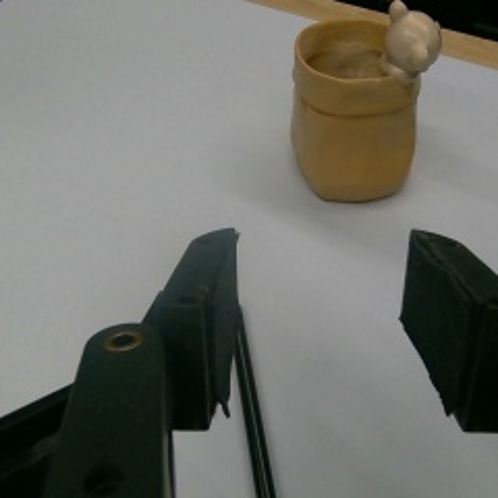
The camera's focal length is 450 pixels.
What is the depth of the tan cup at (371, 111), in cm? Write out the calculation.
Actual size: about 6.5 cm
Endpoints: (294, 108), (414, 113)
Size in the image = sqrt((414 - 294)^2 + (113 - 108)^2) = 120 px
Distance = focal length * actual size / size in the image = 450 * 6.5 / 120 = 24.4 cm
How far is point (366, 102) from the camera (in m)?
0.22
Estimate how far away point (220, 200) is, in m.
0.28
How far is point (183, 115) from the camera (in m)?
0.34
